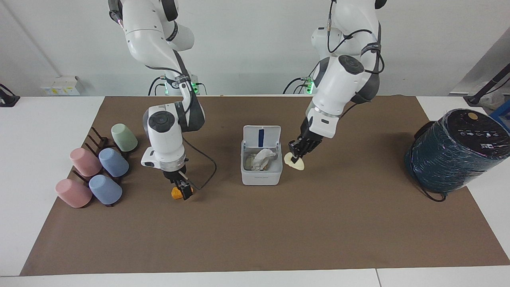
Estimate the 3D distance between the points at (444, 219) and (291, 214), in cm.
56.3
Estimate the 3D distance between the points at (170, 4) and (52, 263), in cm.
90.4
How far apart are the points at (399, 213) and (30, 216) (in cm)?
132.8
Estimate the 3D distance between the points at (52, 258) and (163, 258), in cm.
35.3
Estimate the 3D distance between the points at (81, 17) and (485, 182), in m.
2.26
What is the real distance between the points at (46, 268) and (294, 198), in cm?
84.2
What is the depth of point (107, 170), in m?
0.90
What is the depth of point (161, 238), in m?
0.83
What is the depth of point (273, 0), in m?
1.48
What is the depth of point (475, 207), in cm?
93.2
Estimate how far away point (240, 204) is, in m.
0.91
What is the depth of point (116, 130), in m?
0.94
